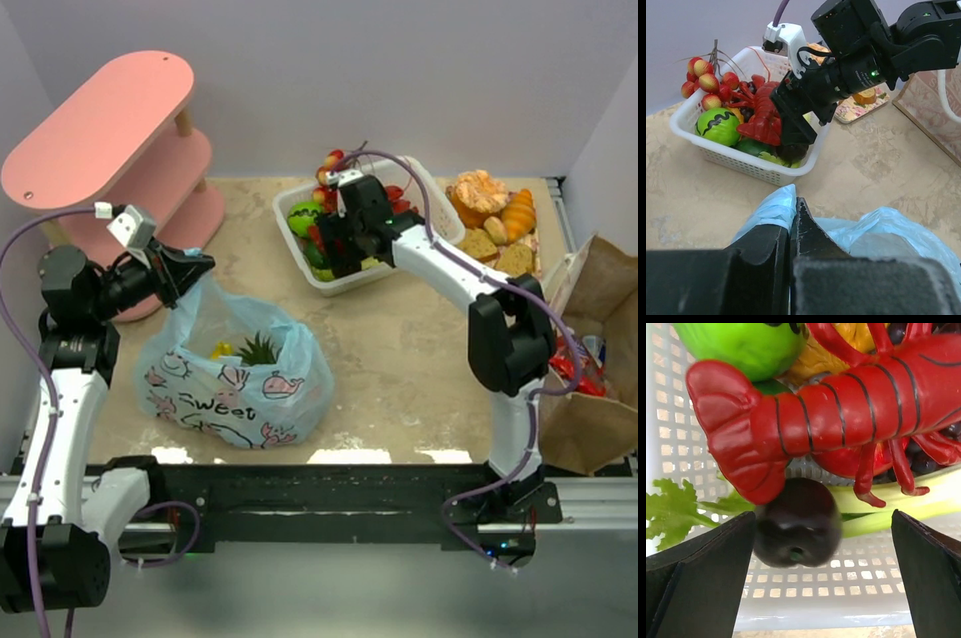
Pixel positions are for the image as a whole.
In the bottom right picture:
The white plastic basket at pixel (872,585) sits 16.7cm from the camera.
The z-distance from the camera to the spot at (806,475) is 22.3cm.
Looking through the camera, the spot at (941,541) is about 9.1cm away.
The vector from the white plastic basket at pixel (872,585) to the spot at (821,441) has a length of 10.4cm.
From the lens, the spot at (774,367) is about 15.4cm away.
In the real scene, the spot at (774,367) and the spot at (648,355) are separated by 6.7cm, point to point.
